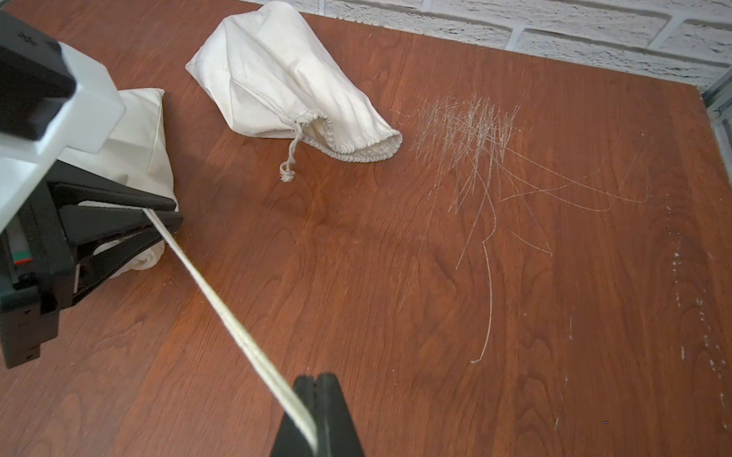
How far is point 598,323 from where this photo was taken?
344 mm

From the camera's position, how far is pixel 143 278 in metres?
0.309

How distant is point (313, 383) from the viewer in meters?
0.090

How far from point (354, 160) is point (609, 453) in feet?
1.023

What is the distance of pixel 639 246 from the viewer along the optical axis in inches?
15.22

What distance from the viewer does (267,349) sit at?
0.972 ft

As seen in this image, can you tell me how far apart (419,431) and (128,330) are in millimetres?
274

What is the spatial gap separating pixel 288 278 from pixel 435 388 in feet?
0.529

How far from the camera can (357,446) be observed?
0.222ft

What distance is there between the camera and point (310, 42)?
0.390 meters

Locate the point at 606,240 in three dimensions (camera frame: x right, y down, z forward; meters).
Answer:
(0.247, 0.010, 0.386)

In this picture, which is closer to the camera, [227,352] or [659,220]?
[227,352]

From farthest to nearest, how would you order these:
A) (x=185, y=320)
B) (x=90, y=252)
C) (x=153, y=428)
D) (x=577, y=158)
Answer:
1. (x=577, y=158)
2. (x=185, y=320)
3. (x=153, y=428)
4. (x=90, y=252)

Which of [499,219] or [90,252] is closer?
[90,252]

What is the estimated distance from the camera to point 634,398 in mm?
318

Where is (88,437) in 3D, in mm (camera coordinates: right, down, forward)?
(-228, 161, 248)

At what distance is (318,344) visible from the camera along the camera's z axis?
0.305 m

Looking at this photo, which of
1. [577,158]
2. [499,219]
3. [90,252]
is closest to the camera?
[90,252]

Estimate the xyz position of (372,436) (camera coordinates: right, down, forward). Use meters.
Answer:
(0.003, 0.157, 0.279)

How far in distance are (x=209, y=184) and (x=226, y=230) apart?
66 mm

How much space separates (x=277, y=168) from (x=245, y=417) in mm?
245

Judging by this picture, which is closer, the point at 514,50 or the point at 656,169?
the point at 656,169

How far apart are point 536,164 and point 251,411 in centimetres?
40.0
